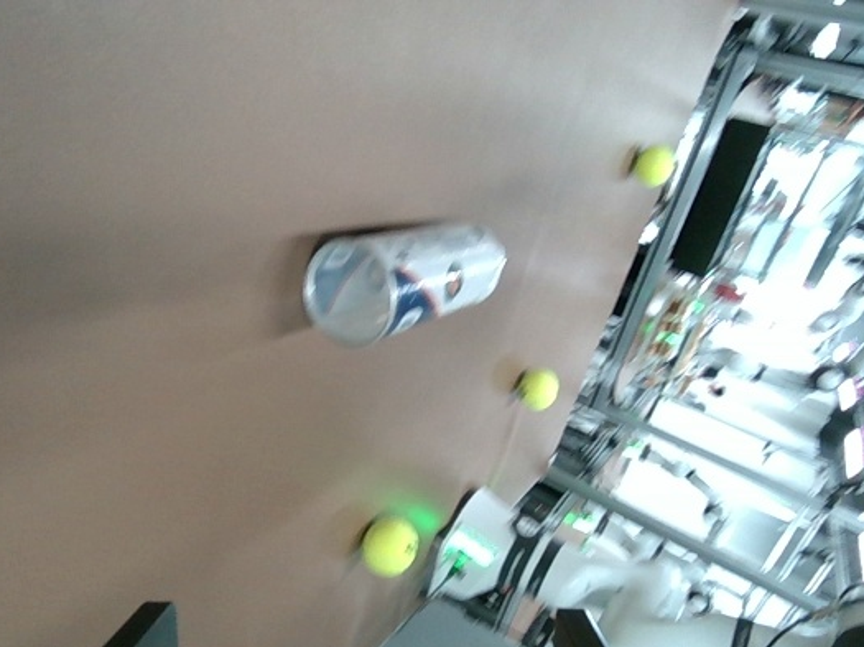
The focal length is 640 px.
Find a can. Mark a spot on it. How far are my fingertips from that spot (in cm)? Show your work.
Where the fingertips would meet: at (366, 643), depth: about 16.4 cm
Can: at (374, 287), depth: about 44.4 cm
Ahead = object depth - fingertip depth = 44.4 - 16.4 = 28.0 cm
Right of the fingertips: about -1.2 cm
Down from the fingertips: about -14.2 cm
Total distance = sqrt(ahead^2 + right^2 + down^2) = sqrt(28.0^2 + (-1.2)^2 + (-14.2)^2) = 31.4 cm
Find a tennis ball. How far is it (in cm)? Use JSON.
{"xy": [655, 163], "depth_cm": 113.8}
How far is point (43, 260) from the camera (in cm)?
28.5
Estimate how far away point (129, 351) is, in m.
0.35
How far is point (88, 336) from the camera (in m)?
0.32
